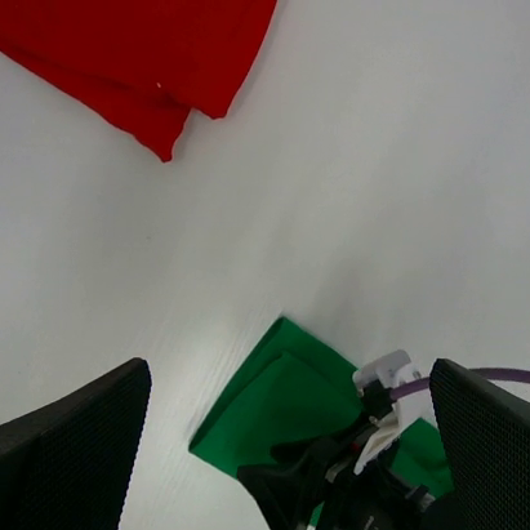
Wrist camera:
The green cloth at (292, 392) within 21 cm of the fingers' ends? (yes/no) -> no
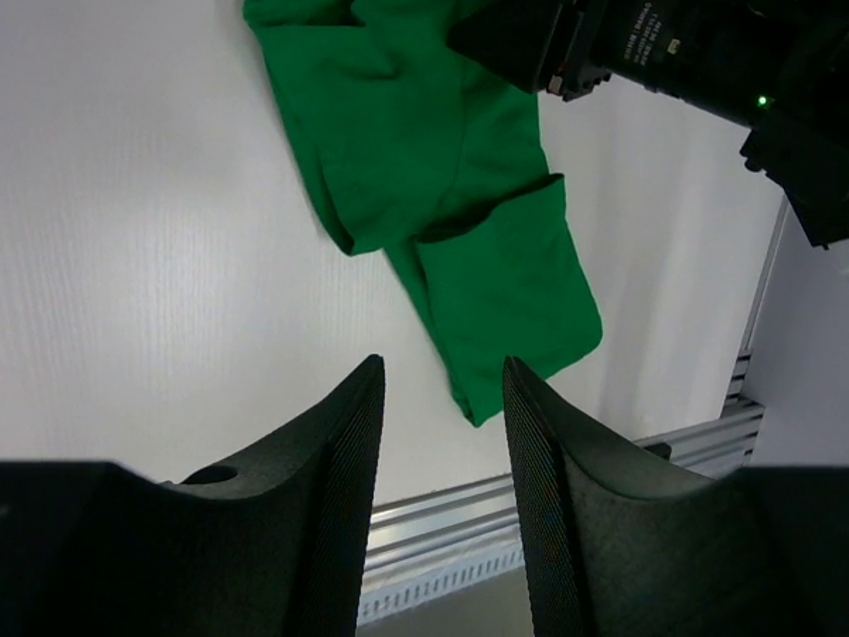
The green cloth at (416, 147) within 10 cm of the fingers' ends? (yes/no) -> no
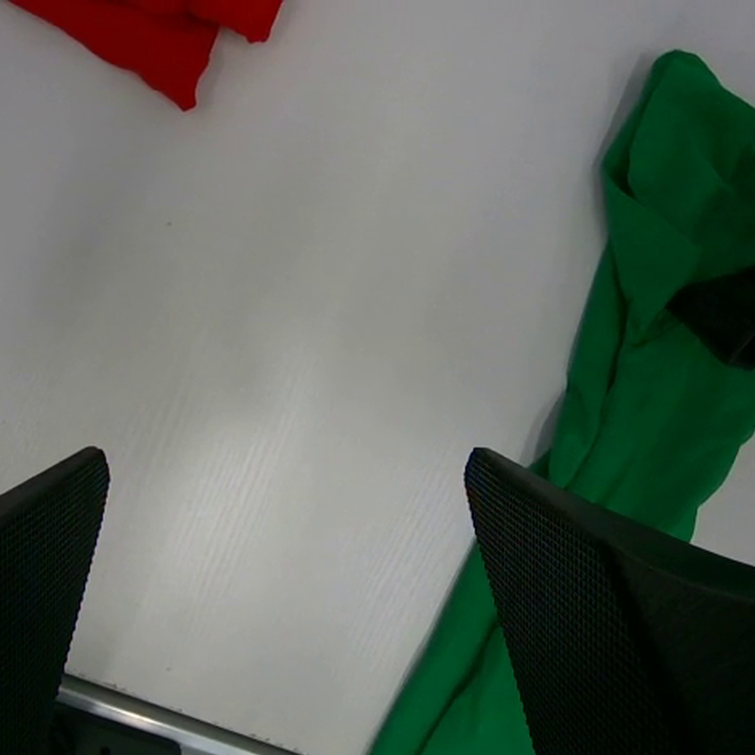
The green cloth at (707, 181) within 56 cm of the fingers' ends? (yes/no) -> yes
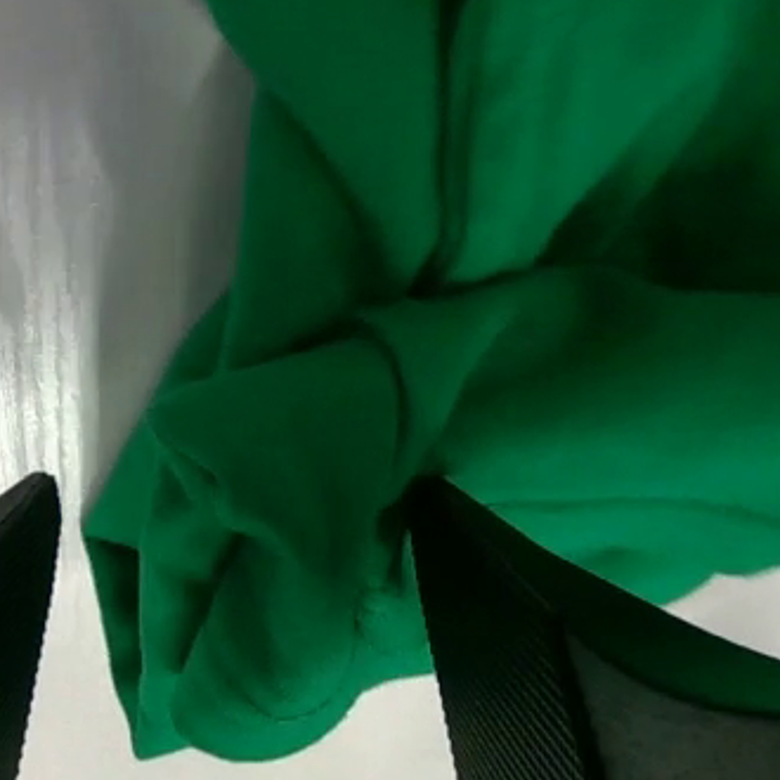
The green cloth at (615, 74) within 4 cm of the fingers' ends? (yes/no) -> no
